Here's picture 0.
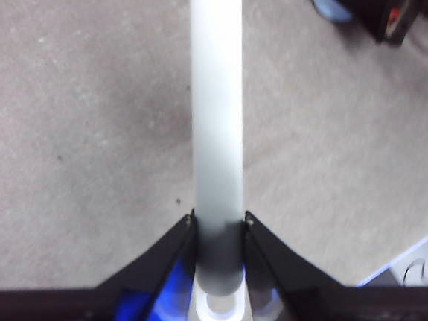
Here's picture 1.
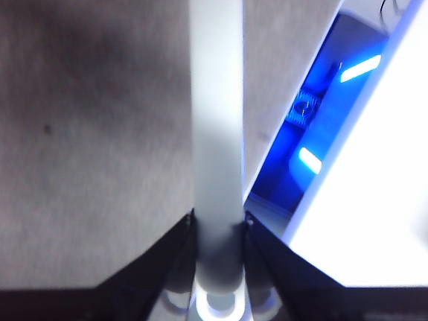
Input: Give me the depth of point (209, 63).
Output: roughly 4.2 inches
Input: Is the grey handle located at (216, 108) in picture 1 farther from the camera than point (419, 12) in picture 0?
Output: no
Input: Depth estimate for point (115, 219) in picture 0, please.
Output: roughly 12.7 inches
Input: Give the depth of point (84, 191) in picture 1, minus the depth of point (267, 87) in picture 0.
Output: -4.2 inches
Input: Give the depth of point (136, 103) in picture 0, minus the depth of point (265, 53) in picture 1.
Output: 4.3 inches
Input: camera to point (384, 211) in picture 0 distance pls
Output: roughly 13.1 inches
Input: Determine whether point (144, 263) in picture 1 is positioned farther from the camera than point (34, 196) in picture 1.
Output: no
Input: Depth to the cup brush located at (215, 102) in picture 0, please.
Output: roughly 4.3 inches
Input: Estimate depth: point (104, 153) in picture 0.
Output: roughly 13.3 inches
